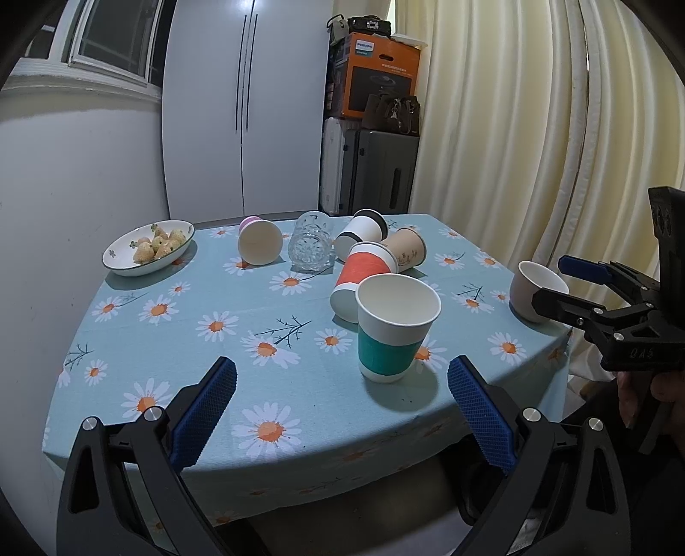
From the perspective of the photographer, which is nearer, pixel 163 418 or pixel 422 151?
pixel 163 418

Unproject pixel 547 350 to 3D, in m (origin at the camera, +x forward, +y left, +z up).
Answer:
(0.309, -0.312, -0.098)

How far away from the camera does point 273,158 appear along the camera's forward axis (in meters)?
1.459

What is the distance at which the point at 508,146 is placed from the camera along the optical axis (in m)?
0.804

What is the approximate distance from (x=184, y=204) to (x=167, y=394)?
62.13 inches

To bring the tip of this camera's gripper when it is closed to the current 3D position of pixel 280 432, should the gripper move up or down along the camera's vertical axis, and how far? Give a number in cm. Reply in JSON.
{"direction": "down", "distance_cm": 9.2}

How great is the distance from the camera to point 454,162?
1085mm

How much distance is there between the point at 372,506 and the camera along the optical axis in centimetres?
44.0

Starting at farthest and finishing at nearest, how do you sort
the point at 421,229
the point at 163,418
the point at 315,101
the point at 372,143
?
the point at 315,101 → the point at 372,143 → the point at 421,229 → the point at 163,418

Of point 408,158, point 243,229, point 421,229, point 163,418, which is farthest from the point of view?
point 408,158

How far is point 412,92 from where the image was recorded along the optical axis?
3.937 ft

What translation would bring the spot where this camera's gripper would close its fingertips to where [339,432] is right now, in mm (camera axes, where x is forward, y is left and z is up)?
(75, 4, -93)

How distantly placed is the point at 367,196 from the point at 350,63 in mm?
770

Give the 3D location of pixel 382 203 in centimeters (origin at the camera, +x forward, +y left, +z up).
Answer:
(132.6, -20.0, 43.0)

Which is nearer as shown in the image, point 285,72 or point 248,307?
point 248,307

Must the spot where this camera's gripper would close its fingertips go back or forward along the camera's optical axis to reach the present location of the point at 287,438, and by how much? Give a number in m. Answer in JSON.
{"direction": "forward", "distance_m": 0.065}

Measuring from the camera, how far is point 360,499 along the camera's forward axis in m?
0.457

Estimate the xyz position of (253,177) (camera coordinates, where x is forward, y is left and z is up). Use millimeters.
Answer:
(1482, 567, 677)

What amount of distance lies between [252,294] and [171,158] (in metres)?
1.465

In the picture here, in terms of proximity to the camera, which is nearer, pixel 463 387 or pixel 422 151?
pixel 463 387

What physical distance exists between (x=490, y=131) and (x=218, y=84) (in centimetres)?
146.4

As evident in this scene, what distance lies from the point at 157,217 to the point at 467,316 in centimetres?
160.7

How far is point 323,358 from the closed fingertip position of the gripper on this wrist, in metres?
0.154

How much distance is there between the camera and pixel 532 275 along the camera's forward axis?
0.370 meters

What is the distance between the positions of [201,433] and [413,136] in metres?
1.440

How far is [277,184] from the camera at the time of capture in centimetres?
156.5

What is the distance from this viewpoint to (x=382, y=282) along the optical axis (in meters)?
0.252
